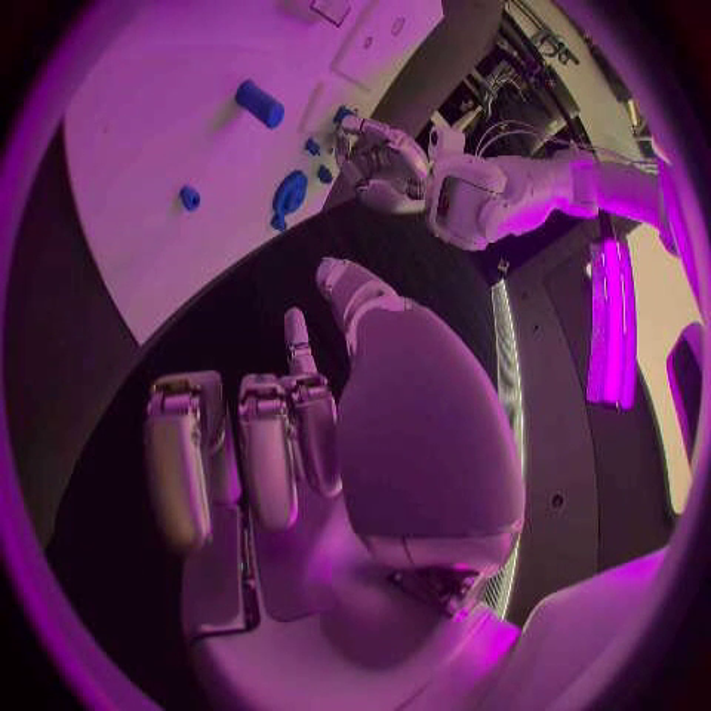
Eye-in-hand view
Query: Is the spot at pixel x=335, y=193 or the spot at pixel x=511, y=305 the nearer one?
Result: the spot at pixel x=335, y=193
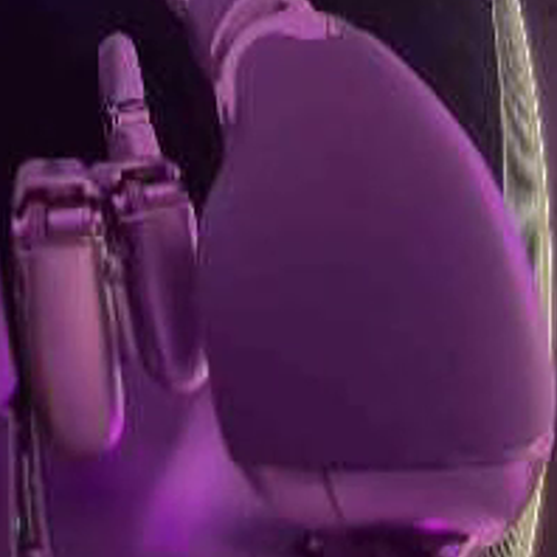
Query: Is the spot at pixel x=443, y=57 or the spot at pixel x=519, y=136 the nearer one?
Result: the spot at pixel x=443, y=57
